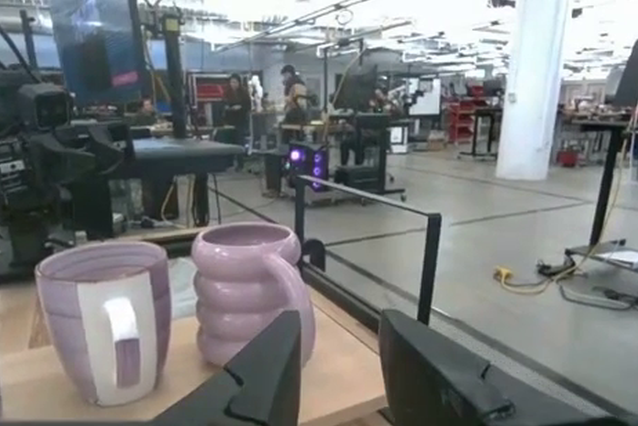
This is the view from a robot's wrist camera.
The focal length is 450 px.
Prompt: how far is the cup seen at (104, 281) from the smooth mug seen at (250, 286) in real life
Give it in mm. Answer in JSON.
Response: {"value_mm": 101}

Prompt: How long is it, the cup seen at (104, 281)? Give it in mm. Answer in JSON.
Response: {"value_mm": 120}

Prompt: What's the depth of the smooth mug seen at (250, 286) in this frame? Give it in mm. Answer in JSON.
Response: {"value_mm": 332}

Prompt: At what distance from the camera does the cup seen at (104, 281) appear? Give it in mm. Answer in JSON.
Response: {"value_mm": 278}

